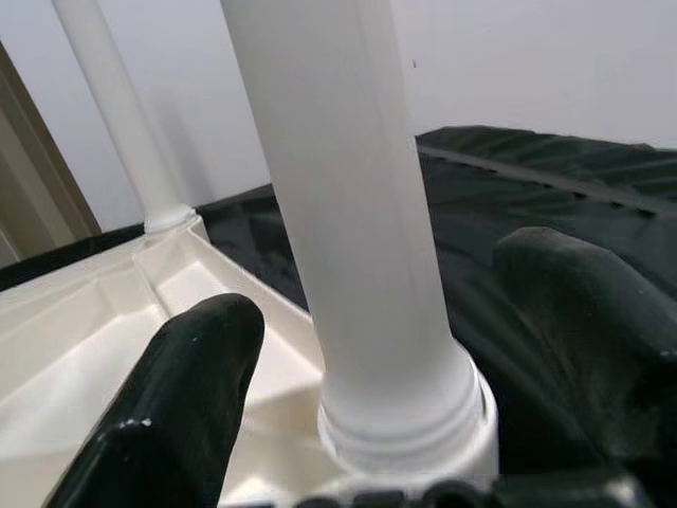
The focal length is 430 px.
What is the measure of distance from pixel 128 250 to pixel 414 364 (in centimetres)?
30.3

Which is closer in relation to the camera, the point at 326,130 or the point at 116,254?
the point at 326,130

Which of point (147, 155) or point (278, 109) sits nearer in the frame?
point (278, 109)

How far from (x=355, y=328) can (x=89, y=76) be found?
34.2 centimetres

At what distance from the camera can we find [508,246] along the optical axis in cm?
9.7

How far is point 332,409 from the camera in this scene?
0.367 feet

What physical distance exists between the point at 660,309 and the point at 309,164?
0.062m

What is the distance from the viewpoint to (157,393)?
61 mm

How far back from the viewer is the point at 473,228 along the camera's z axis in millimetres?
293

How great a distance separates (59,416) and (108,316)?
94 mm

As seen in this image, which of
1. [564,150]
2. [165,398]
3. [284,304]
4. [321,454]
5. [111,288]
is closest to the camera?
[165,398]

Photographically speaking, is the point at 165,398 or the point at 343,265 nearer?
the point at 165,398

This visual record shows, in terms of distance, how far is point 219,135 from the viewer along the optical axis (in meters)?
0.589

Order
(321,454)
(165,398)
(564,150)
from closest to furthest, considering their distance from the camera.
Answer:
(165,398) < (321,454) < (564,150)

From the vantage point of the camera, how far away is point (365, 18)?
0.075m

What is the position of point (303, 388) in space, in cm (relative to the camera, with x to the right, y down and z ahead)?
(-1.2, 4.4, 13.7)

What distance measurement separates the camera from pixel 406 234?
90mm

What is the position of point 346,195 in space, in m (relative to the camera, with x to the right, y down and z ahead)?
(0.001, -0.011, 0.085)

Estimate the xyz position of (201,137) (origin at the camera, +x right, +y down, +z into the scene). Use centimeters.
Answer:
(-19.1, -15.5, 58.4)

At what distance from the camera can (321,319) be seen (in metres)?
0.104

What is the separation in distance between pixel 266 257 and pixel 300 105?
10.98 inches

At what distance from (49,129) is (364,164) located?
615mm

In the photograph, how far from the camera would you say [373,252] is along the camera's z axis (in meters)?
0.090
